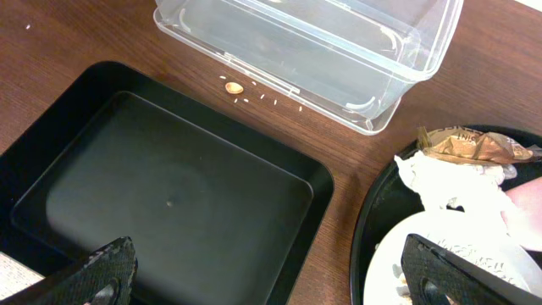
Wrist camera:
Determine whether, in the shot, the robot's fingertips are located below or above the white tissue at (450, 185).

below

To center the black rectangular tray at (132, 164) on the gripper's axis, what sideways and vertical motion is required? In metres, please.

0.14 metres to the left, 0.06 metres down

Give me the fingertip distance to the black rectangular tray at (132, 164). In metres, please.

around 0.23 metres

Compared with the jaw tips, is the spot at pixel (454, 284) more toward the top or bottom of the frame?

bottom

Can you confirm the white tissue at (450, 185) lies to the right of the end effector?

yes

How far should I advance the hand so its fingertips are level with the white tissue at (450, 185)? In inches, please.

around 6 inches

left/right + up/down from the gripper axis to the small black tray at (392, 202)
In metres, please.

0.13 metres to the right, 0.10 metres down

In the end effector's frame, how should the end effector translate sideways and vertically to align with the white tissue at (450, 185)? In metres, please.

0.18 metres to the right, 0.08 metres down

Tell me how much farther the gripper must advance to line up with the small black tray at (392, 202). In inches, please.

around 7 inches

